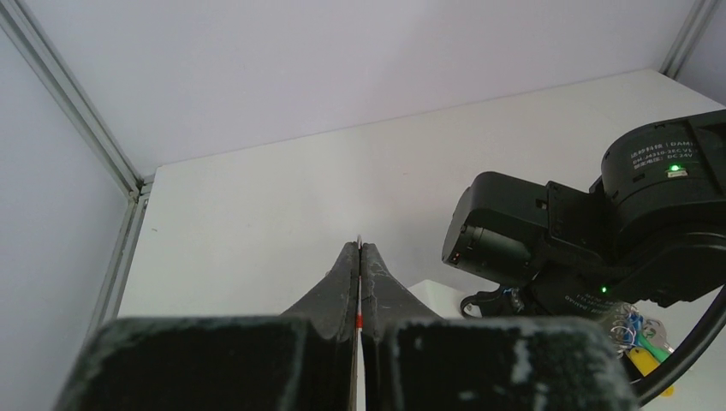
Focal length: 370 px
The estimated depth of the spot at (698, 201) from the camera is 0.163 metres.
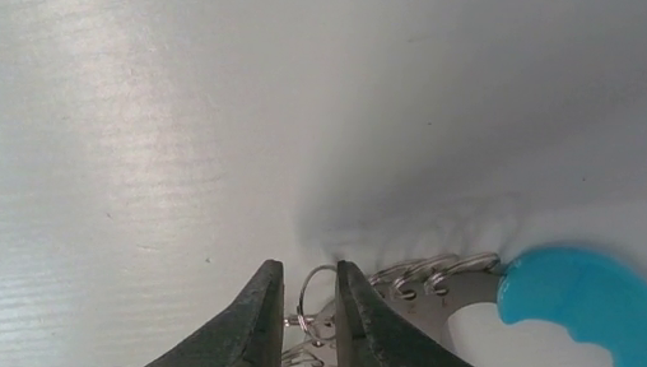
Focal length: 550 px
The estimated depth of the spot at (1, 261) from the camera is 0.169 metres.
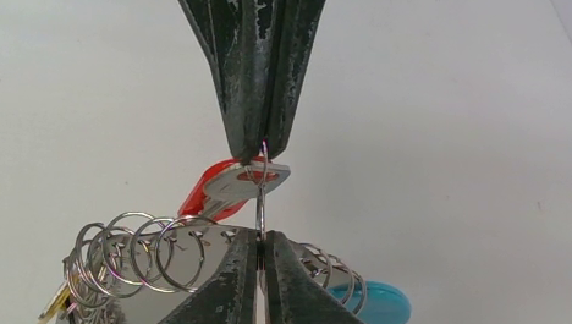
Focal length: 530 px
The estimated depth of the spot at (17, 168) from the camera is 0.343 metres.
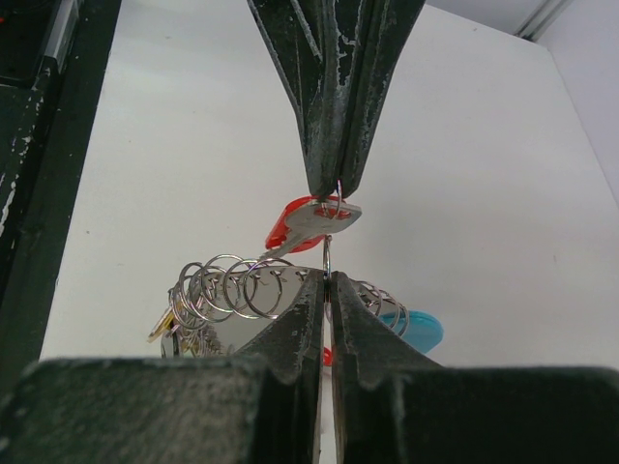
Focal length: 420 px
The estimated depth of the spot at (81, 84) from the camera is 0.396 metres.
